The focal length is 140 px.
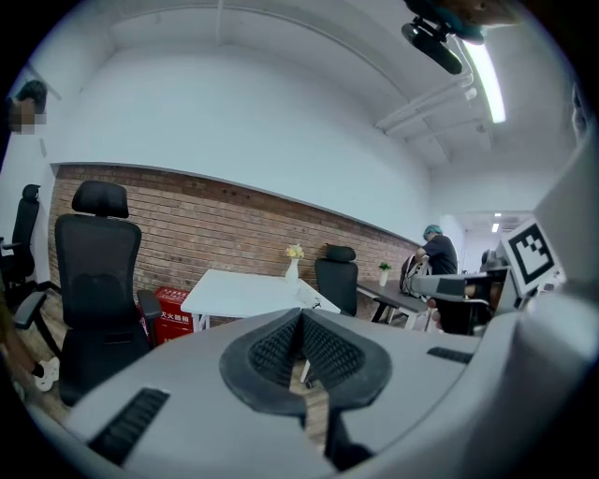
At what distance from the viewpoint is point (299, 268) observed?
1.30 metres

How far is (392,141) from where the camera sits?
1.62m

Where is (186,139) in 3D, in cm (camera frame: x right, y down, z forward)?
(-81.2, -71.9, 73.7)

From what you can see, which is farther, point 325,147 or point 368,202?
point 368,202

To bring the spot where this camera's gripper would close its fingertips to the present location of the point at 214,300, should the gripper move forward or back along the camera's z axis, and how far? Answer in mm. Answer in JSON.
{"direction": "forward", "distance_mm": 478}

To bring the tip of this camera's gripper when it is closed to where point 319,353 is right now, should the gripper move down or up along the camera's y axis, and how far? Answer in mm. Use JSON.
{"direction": "down", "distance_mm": 24}

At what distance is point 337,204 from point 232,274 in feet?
3.55

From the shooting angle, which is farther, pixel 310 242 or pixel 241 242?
pixel 310 242

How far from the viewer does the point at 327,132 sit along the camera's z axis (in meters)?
1.18

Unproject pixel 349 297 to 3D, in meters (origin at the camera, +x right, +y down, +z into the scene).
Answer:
(0.488, 0.571, 1.256)

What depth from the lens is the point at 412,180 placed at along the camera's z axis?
1.85 meters

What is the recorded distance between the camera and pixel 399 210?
169.4 cm

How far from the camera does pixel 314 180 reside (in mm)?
1158

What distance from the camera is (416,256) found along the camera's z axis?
1317 millimetres

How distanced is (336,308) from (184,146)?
4.902ft

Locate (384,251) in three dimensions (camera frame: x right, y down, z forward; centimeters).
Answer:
(119.9, 17.6, 180.4)

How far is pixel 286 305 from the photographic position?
713 millimetres

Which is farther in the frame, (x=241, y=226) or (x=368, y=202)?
(x=368, y=202)

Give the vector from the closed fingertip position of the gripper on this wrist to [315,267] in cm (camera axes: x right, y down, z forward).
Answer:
(14.0, 19.3, 109.3)

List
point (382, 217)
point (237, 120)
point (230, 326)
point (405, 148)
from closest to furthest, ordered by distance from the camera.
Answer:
1. point (230, 326)
2. point (237, 120)
3. point (382, 217)
4. point (405, 148)

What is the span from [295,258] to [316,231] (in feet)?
1.26

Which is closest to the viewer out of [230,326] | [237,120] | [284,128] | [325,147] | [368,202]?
[230,326]

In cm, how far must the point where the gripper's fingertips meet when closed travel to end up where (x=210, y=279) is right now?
94.6

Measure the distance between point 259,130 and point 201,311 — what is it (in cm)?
125.2

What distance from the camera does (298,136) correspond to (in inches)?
42.01

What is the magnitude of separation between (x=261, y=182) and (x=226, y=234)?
480 mm

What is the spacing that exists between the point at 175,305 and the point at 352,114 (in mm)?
2500
